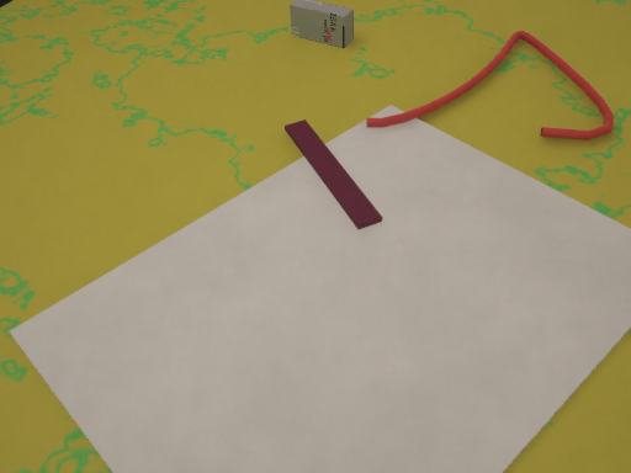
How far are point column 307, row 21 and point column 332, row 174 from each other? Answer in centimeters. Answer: 19.5
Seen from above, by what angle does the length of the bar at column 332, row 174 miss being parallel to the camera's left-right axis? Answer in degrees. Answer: 66
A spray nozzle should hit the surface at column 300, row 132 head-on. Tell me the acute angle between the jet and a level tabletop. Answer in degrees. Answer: 89
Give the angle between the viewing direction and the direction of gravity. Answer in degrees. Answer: 45
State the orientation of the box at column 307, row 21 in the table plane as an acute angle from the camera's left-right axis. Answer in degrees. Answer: 30
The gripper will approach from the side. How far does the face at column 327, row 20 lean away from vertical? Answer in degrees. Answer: 1
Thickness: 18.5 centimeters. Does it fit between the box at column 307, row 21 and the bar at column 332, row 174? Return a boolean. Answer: False
